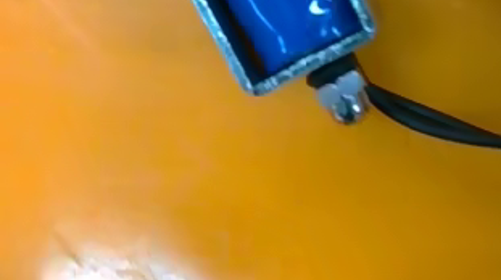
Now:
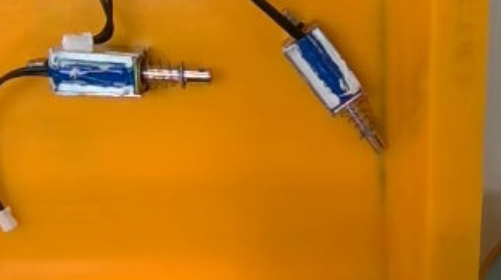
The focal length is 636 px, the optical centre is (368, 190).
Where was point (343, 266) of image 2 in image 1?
out of view
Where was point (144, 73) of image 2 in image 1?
out of view
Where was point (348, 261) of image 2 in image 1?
out of view
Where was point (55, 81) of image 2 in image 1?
out of view
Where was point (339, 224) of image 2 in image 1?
out of view
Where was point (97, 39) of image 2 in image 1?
out of view
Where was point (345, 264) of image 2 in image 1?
out of view
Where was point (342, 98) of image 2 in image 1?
out of view
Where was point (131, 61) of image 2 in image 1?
out of view
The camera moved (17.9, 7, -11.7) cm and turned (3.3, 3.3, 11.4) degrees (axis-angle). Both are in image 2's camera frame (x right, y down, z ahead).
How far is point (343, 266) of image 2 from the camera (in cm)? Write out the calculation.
Same point in image 1: out of view, so can't triangulate
Estimated depth ≈ 25.9 cm
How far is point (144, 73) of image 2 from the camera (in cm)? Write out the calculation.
Same point in image 1: out of view, so can't triangulate
Estimated depth ≈ 21.5 cm
